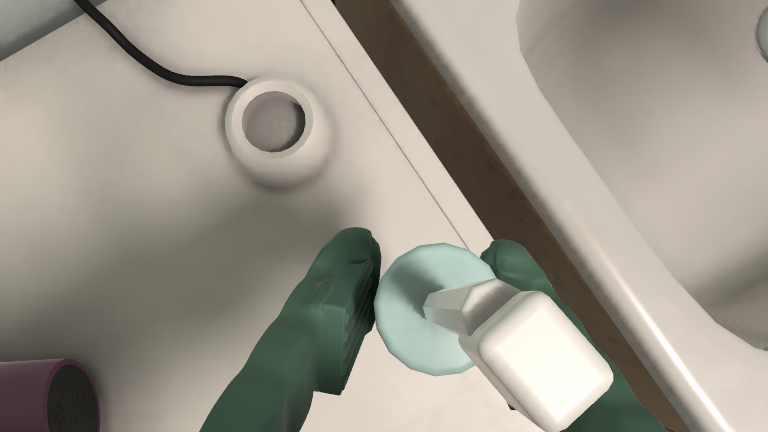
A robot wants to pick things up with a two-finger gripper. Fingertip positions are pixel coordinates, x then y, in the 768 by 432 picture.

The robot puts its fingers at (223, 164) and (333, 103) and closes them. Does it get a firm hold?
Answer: Yes

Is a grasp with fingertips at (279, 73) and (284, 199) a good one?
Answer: Yes

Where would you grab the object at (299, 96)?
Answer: [[221, 168], [339, 105]]

